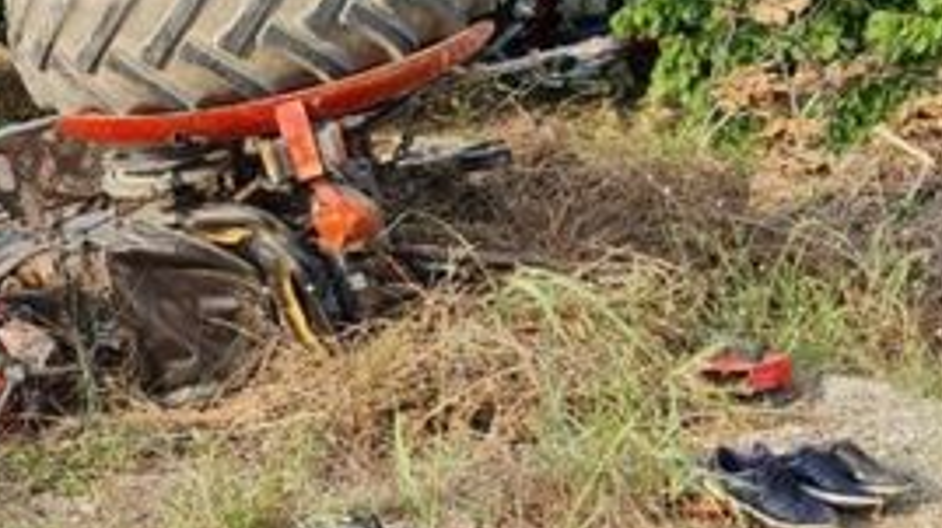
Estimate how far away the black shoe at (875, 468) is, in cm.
506.2
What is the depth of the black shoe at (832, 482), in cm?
501.2
